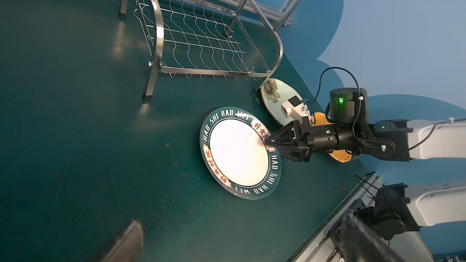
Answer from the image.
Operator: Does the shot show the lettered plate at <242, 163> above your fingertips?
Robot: yes
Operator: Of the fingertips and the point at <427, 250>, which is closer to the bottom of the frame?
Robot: the point at <427, 250>
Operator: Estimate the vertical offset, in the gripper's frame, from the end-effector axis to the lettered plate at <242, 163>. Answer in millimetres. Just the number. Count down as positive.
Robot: 193
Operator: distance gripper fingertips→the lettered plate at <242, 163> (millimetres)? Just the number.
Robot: 322
